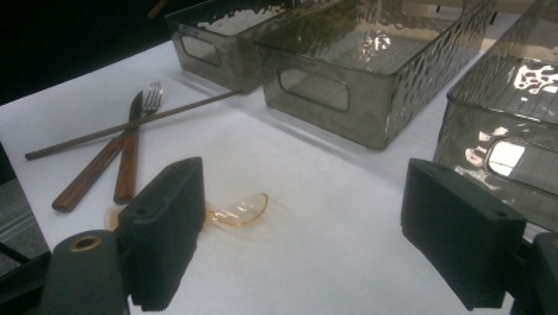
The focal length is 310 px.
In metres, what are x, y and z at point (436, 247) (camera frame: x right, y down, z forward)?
(0.043, 0.024, 0.083)

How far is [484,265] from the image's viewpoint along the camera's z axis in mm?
68

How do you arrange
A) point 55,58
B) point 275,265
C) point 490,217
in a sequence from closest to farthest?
point 490,217
point 275,265
point 55,58

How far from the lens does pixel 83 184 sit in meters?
0.280

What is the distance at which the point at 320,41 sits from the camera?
39.1cm

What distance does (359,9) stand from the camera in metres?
0.430

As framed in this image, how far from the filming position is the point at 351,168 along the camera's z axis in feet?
0.876

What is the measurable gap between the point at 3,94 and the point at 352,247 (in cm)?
115.2

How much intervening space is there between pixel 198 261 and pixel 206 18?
376 millimetres

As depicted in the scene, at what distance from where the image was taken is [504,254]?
0.217ft

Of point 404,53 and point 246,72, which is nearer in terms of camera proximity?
point 246,72

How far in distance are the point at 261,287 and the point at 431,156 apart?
0.600 feet

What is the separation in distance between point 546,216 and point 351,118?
15.0cm

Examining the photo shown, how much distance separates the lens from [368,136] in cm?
27.3

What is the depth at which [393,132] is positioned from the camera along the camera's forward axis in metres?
0.277

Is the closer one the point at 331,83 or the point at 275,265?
the point at 275,265

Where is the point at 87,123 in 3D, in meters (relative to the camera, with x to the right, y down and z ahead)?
(-0.239, -0.042, 0.375)

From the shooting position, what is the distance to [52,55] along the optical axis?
901 millimetres

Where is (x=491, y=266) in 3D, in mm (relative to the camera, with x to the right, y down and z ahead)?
(47, 24, 67)

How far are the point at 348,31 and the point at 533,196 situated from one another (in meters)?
0.323

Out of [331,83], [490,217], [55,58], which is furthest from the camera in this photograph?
[55,58]

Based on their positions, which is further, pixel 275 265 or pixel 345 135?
pixel 345 135

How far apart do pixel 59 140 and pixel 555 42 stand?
0.579 m
